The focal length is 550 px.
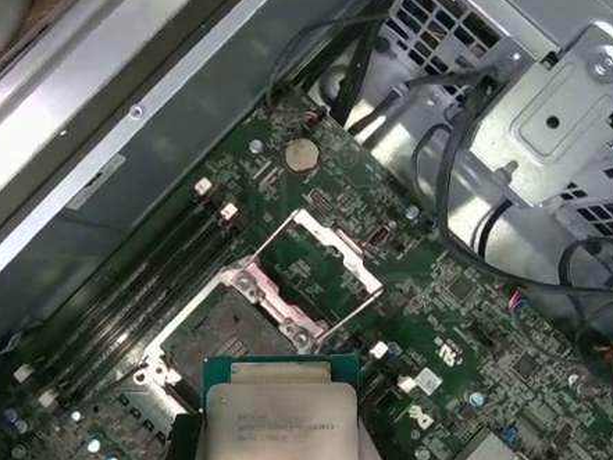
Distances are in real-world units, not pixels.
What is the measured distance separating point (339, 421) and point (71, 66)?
30.1 cm

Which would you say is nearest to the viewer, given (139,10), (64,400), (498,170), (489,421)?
(498,170)

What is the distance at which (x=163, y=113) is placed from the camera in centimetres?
18.7

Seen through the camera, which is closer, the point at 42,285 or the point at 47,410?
the point at 42,285

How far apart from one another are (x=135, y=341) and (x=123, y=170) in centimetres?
12.7

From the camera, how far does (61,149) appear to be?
0.17 metres

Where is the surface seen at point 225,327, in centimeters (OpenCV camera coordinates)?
(-4.7, 5.7, 31.9)

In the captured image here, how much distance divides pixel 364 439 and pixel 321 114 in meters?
0.21

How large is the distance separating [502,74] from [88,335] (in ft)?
0.88

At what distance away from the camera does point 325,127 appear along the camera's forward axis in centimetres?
33.6

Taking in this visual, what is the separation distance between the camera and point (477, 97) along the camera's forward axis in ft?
0.90

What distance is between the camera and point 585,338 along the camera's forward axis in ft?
1.11

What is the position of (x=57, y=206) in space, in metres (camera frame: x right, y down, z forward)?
(-0.082, -0.008, 0.175)

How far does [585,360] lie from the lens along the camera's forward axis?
1.076 ft

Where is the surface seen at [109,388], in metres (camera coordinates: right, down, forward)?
(-0.114, 0.092, 0.309)

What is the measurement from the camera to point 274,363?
163 millimetres

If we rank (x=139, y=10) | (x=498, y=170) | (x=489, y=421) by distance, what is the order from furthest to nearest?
(x=139, y=10) → (x=489, y=421) → (x=498, y=170)

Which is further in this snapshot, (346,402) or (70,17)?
(70,17)

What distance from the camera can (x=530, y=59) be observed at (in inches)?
10.42

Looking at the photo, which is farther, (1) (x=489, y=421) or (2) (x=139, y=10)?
(2) (x=139, y=10)

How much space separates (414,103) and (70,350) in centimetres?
25.9

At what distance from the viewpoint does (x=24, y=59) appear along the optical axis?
347 mm

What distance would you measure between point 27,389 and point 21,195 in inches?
7.37
